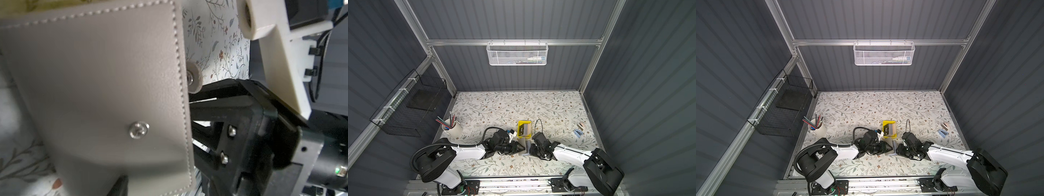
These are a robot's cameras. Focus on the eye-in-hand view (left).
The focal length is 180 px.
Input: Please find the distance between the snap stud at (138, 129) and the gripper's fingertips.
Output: 3.4 cm
